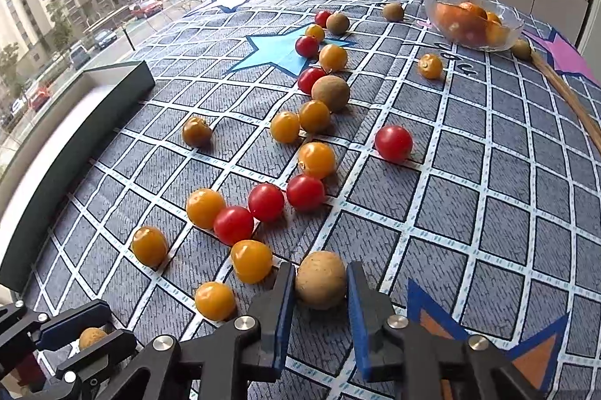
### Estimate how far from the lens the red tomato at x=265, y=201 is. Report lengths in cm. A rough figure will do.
14 cm.

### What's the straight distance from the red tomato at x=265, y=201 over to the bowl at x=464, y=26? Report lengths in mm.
268 mm.

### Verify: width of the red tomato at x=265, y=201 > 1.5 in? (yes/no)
No.

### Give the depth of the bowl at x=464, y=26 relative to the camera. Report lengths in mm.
210 mm.

